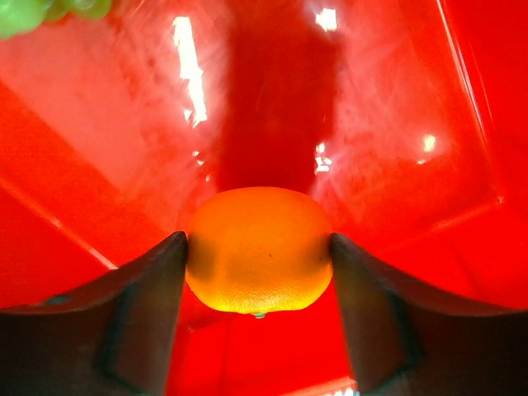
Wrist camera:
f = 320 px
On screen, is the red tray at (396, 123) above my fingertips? Yes.
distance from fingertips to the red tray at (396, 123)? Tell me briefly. 9.4 cm.
